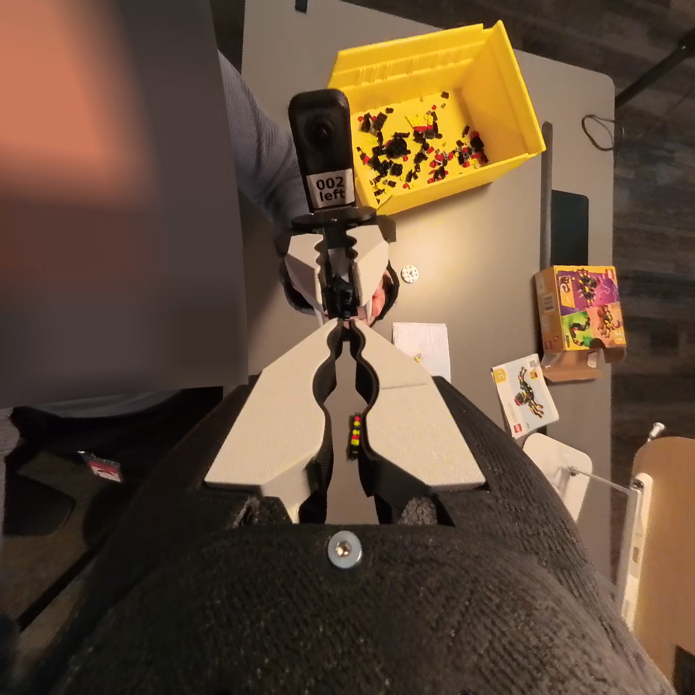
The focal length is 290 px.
[request] What depth would a depth sensor at the camera report for the yellow bin at (500, 52) (cm)?
[reply] Estimated at 46.9 centimetres.
[request] Report the depth difference of the lego box at (581, 308) with respect to the spot at pixel (411, 483). (in cm)
[reply] It's 46.8 centimetres deeper.
[request] Tell me how far into the scene the spot at pixel (294, 199) sits, measured from the camera. (in cm)
[reply] Around 36.6 centimetres.
[request] Am I right that the spot at pixel (458, 554) is closer to the camera than the instruction booklet at (522, 395), or not?
[reply] yes
[request] Please compare the spot at pixel (679, 238) and the spot at pixel (525, 368) and say which is nearer to the camera.
[reply] The spot at pixel (525, 368) is closest.
[request] As seen in the photo, which lies farther from the camera: the spot at pixel (118, 506) or the grey table at (489, 244)?
[reply] The spot at pixel (118, 506).
[request] Find the depth of the white sheet at (421, 346). (in cm)
[reply] About 51.7 centimetres.
[request] What depth would a depth sensor at the camera report for the spot at pixel (181, 593) (cm)?
[reply] Around 4.5 centimetres.
